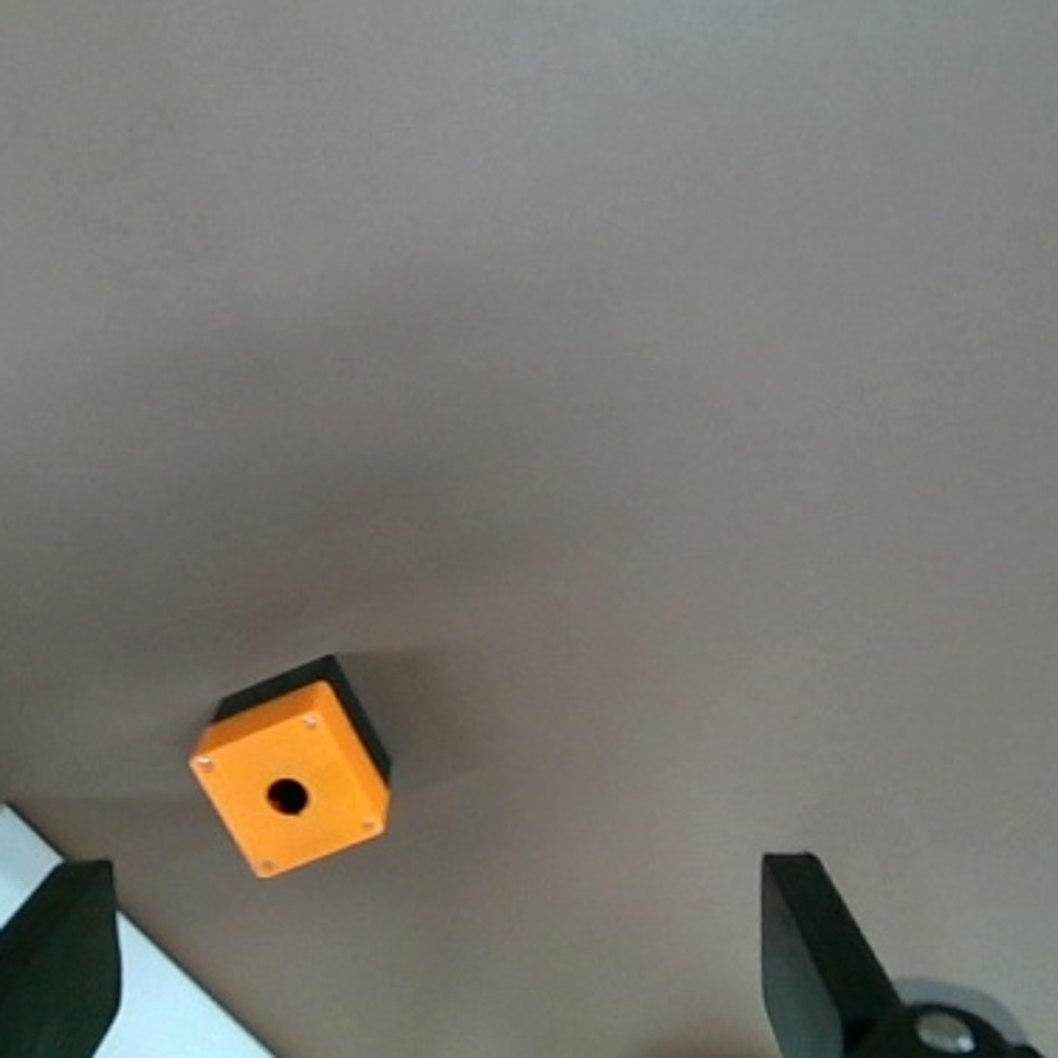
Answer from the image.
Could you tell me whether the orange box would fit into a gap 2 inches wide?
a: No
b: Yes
a: No
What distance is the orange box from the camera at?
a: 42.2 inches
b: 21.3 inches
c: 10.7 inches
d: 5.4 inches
b: 21.3 inches
